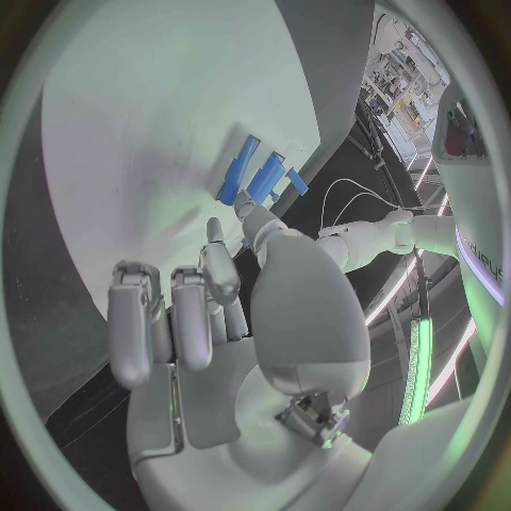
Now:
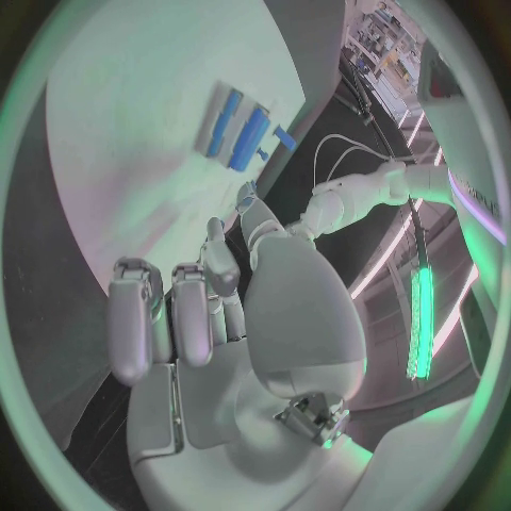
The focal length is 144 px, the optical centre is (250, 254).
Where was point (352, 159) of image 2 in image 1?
[360, 204]
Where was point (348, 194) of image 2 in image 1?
[354, 240]
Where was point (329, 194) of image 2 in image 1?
[335, 238]
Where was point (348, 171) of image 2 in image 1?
[356, 218]
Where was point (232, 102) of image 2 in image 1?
[248, 148]
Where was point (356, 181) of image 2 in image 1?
[362, 228]
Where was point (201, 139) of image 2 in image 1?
[213, 182]
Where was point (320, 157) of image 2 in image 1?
[329, 200]
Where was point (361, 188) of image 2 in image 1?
[367, 237]
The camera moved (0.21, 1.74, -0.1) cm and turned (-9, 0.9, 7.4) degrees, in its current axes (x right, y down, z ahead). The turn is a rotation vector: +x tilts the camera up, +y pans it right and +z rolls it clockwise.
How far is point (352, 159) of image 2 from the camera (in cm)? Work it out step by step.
Match in image 1: (360, 204)
Lens distortion: too large to triangulate
Estimated depth: about 55.0 cm
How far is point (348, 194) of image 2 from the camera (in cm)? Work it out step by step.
Match in image 1: (354, 240)
Lens distortion: too large to triangulate
Estimated depth: about 32.8 cm
